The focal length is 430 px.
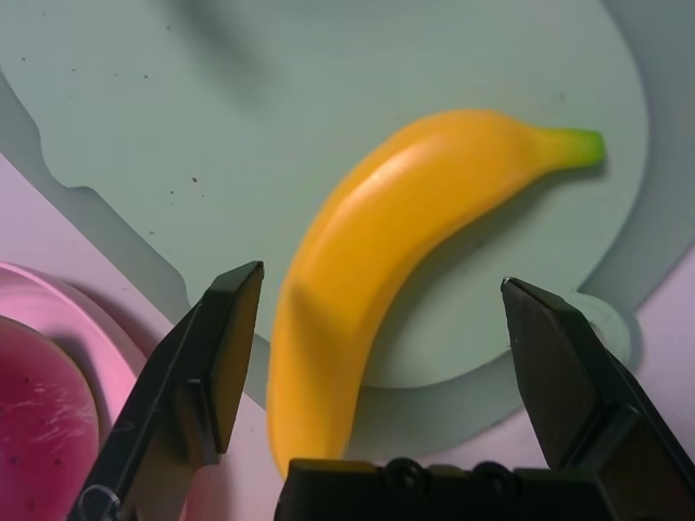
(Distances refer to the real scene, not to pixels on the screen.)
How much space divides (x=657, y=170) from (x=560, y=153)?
0.031 meters

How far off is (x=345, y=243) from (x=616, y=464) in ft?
0.273

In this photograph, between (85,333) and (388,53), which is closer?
(388,53)

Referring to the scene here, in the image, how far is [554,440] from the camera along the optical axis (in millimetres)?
92

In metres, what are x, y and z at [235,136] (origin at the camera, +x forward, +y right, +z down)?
(0.176, -0.046, -0.052)

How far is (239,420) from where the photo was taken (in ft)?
0.628

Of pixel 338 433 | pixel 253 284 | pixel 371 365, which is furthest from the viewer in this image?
pixel 371 365

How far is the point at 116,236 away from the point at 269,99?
0.101 metres

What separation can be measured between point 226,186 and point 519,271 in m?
0.120

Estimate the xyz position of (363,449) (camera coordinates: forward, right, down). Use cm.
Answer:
(17.3, 0.6, 7.6)

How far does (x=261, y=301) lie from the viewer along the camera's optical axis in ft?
0.594

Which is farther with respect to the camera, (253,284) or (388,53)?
(388,53)

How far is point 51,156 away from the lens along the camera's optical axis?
0.698 ft

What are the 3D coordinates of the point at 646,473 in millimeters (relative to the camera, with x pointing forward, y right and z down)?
(70, 49, 35)

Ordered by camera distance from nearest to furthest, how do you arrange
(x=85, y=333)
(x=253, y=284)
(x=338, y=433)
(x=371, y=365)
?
(x=253, y=284) → (x=338, y=433) → (x=371, y=365) → (x=85, y=333)

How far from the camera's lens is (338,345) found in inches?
5.30

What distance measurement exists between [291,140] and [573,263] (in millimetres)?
111

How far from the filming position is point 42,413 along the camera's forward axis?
184 millimetres

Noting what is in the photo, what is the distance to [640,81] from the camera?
0.421ft

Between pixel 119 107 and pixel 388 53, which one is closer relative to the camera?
pixel 388 53

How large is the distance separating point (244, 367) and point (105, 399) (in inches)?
5.58

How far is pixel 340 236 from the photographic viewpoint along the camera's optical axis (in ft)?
0.424

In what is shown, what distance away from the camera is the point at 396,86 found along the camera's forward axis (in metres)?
0.153
